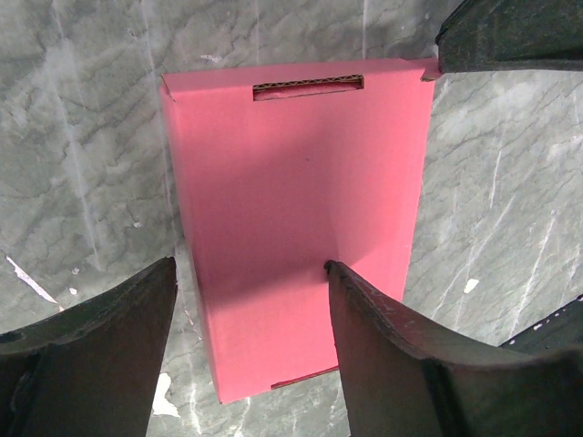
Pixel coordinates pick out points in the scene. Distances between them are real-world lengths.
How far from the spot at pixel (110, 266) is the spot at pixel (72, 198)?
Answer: About 3.0 centimeters
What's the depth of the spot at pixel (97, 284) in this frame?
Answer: About 14.6 centimeters
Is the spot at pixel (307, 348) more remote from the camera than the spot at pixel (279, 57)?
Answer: Yes
